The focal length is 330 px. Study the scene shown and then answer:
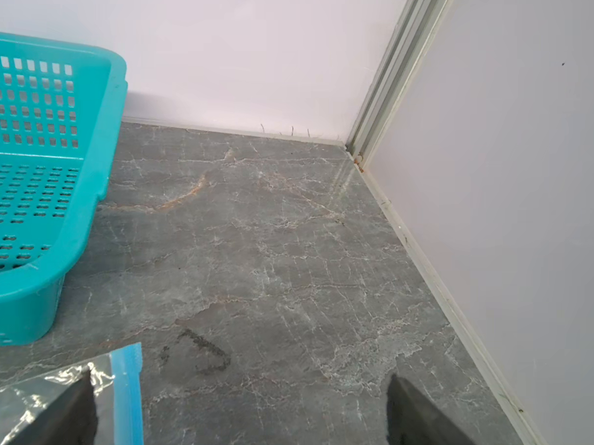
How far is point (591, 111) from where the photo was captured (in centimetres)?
29.5

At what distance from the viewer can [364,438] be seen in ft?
0.770

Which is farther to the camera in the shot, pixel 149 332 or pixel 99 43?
pixel 99 43

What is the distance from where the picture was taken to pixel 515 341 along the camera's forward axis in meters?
0.334

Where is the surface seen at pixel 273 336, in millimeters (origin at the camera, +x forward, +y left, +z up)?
(262, 20, -83)

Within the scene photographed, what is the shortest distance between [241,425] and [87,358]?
4.28 inches

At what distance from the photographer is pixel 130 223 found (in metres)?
0.286

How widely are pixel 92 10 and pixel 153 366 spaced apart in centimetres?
37.2

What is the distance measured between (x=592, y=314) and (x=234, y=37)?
0.427 meters

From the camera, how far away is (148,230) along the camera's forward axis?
0.942ft

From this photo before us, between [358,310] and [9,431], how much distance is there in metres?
0.258

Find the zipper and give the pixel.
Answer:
[128, 426]

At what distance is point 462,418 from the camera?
10.67 inches

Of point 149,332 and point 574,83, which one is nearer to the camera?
point 149,332

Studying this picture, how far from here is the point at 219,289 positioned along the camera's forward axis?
27.2 centimetres

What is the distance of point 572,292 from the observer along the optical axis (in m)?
0.302

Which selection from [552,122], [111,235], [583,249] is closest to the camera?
[111,235]

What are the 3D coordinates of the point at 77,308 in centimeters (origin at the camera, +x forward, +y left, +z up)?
(22.0, 16.0, -5.9)
